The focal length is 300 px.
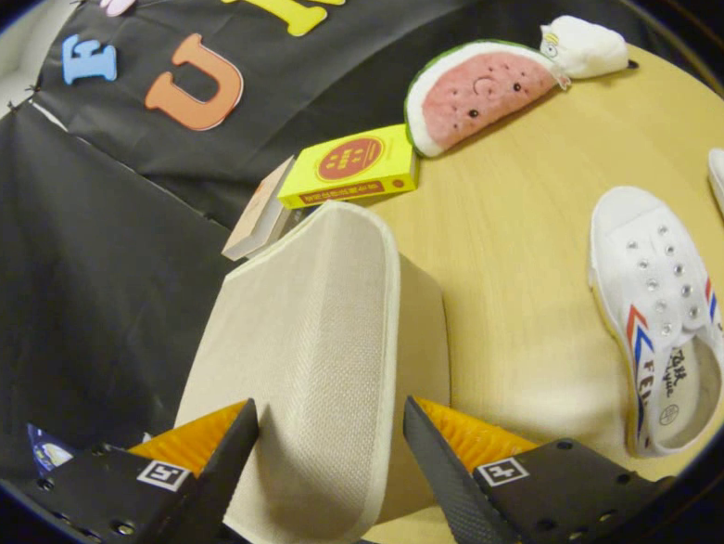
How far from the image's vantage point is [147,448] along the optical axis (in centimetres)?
7.0

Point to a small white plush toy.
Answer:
(583,45)

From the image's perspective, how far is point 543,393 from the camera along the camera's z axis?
182 mm

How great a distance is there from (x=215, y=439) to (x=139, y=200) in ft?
3.759

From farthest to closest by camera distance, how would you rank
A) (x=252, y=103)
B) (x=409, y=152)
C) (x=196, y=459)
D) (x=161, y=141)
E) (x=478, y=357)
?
1. (x=161, y=141)
2. (x=252, y=103)
3. (x=409, y=152)
4. (x=478, y=357)
5. (x=196, y=459)

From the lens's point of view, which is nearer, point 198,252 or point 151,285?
point 151,285

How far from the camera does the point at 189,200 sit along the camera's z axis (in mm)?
988

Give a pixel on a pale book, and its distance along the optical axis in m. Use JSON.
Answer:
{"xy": [261, 216], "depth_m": 0.589}

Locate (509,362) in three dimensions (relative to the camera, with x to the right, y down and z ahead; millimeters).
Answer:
(127, 87, 222)

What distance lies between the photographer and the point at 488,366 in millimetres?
235

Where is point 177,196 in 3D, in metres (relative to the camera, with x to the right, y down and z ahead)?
(-0.709, -0.339, 0.966)

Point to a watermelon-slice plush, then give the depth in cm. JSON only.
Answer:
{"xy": [477, 97], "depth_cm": 33.9}

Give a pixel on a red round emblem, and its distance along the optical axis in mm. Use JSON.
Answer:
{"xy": [351, 169], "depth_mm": 499}

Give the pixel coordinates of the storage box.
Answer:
[315,366]

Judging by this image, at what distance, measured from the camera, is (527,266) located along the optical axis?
0.262m

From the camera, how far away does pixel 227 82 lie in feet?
2.036

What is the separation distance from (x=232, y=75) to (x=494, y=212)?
80.4 cm

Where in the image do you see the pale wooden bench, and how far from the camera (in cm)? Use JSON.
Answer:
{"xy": [524, 236], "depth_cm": 28.1}

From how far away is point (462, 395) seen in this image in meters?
0.233

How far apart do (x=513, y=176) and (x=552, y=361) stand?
0.261m

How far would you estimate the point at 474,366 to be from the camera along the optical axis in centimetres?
24.4

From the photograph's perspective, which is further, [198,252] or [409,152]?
[198,252]

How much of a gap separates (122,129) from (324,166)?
3.068 ft
